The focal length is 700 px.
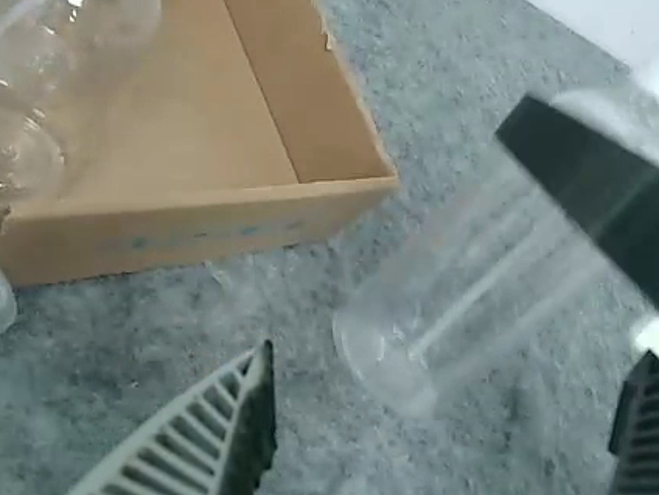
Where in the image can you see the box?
(193, 97)

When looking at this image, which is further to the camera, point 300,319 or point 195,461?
point 300,319

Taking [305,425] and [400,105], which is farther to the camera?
[400,105]

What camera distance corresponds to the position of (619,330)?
0.390 meters

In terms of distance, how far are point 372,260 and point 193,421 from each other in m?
0.205

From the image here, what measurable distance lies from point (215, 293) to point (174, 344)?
1.02 inches

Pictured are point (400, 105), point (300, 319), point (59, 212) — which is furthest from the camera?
point (400, 105)

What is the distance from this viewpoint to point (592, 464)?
0.328m

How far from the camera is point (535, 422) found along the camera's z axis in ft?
1.052

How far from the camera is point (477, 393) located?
0.309 m

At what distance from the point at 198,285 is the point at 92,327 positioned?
0.041m

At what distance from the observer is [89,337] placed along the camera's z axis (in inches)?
8.79

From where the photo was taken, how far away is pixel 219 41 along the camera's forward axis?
31.2 cm

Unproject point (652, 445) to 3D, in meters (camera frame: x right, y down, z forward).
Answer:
(0.046, 0.028, 0.097)

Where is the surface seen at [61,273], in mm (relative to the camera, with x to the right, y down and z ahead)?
(-84, 8, 223)

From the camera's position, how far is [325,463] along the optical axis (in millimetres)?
250

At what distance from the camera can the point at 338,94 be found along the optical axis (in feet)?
1.049

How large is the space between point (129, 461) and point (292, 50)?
0.846 feet
